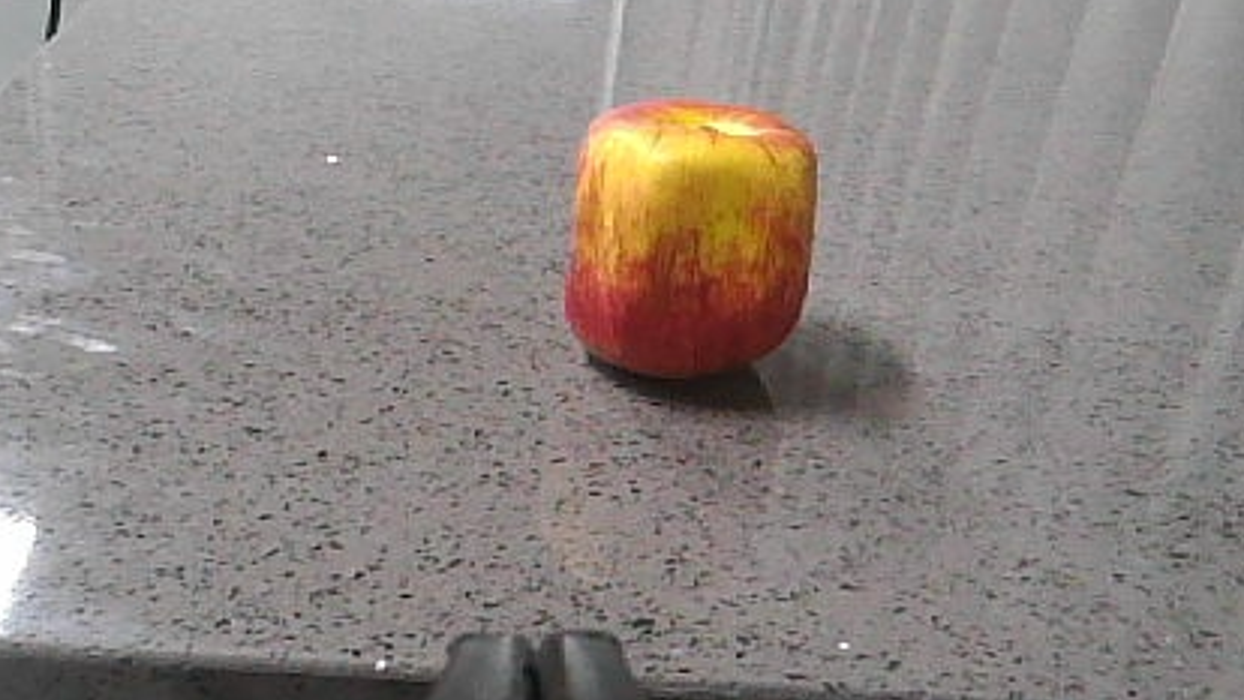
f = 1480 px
**Question:** Give me the width of the apple at (692,238), please.
[A] 0.5 inches [B] 0.9 inches [C] 1.4 inches [D] 2.4 inches
**Answer:** [D] 2.4 inches

**Question:** What's the z-distance of the apple at (692,238) from the camera?
[A] 9.8 inches [B] 14.3 inches
**Answer:** [B] 14.3 inches

